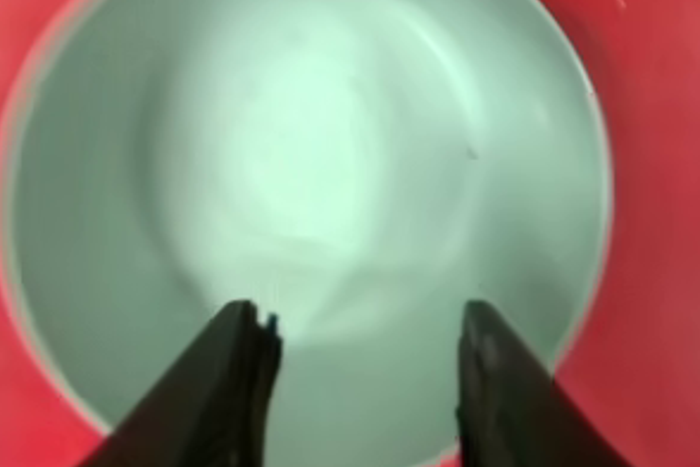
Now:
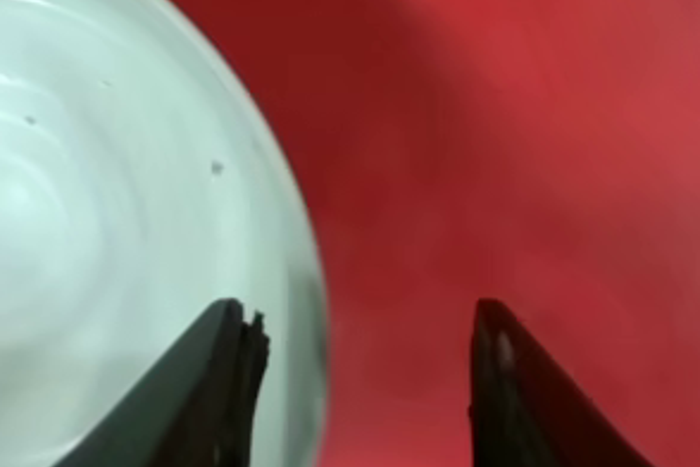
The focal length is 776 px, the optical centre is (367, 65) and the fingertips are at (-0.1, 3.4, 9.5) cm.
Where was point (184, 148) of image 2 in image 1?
[456, 135]
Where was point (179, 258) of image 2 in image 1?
[425, 210]
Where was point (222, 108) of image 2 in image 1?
[494, 118]
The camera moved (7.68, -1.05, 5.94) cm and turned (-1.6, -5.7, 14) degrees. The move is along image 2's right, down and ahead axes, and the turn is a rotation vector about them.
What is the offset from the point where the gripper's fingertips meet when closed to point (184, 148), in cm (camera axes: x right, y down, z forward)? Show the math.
Same point in image 1: (456, 135)
Lens distortion: small
Corrected for the turn = (456, 135) rotated by (1.6, 5.7, -14) degrees = (546, 81)
Parallax in x = 546 - 184 = 362 px
Pixels from centre = 546 - 367 = 179 px
Depth = (focal length × move right - pixels from centre × move ahead) / parallax = (776 × 7.68 - 179 × 5.94) / 362 = (5959.68 - 1063.26) / 362 = 4896.42 / 362 = 13.5 cm
Right of the camera = (x - centre x) × depth / focal length = (184 - 367) × 13.5 / 776 = -3.2 cm
Down from the camera = (y - centre y) × depth / focal length = (148 - 65) × 13.5 / 776 = 1.4 cm
From the fingertips = (right, down, depth) - fingertips = (-3.2, 1.4, 13.5) - (-0.1, 3.4, 9.5) = (-3.1, -2.0, 4.0) cm
Between the fingers? no
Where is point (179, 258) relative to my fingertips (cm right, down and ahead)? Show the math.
Same point in image 1: (425, 210)
Lens distortion: small
Corrected for the turn = (425, 210) rotated by (1.6, 5.7, -14) degrees = (534, 162)
Parallax in x = 534 - 179 = 355 px
Pixels from centre = 534 - 367 = 167 px
Depth = (focal length × move right - pixels from centre × move ahead) / parallax = (776 × 7.68 - 167 × 5.94) / 355 = (5959.68 - 991.98) / 355 = 4967.7 / 355 = 14.0 cm
Right of the camera = (x - centre x) × depth / focal length = (179 - 367) × 14.0 / 776 = -3.4 cm
Down from the camera = (y - centre y) × depth / focal length = (258 - 65) × 14.0 / 776 = 3.5 cm
From the fingertips = (right, down, depth) - fingertips = (-3.4, 3.5, 14.0) - (-0.1, 3.4, 9.5) = (-3.3, 0.1, 4.5) cm
Between the fingers? no
